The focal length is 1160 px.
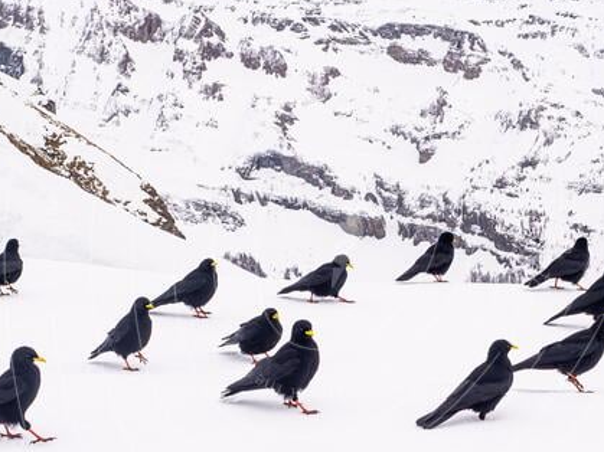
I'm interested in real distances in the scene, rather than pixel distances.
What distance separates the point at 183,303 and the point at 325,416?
463 centimetres

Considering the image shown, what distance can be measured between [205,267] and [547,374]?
4731 mm

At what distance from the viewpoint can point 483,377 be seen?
1037 cm

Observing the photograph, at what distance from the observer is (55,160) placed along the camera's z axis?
53120 mm

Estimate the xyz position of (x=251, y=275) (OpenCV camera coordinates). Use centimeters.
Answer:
(-90, 89, 2081)

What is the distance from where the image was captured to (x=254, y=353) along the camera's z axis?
12.5 meters

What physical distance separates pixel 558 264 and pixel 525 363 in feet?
19.8

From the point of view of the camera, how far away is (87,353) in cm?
1320

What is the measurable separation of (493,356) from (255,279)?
9434 mm

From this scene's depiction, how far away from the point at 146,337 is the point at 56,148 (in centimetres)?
4422

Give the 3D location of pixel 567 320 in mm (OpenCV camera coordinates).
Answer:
(3548, 1261, 15410)

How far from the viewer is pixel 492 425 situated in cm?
1032

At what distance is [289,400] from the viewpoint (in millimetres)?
11112

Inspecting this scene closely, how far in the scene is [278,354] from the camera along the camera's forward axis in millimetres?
10858

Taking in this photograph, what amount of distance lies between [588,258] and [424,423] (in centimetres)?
824

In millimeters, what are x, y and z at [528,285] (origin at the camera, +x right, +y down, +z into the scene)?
(3492, 922, 17826)

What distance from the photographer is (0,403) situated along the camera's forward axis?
9294 millimetres

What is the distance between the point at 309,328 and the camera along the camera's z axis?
1073cm
